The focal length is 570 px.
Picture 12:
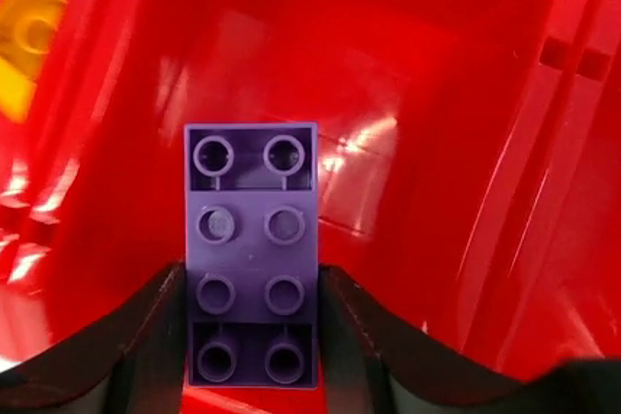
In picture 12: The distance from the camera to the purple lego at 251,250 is 135mm.
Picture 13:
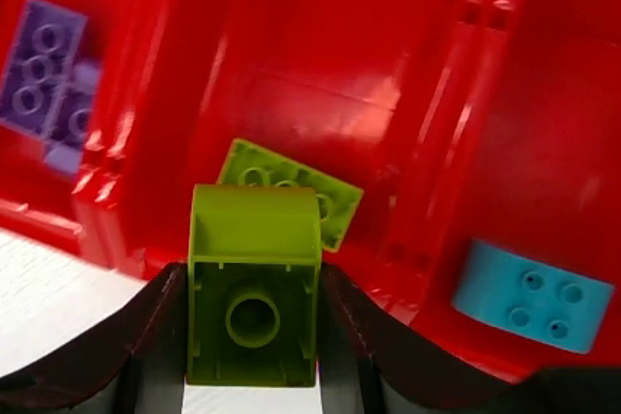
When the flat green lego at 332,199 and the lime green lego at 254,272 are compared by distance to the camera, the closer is the lime green lego.
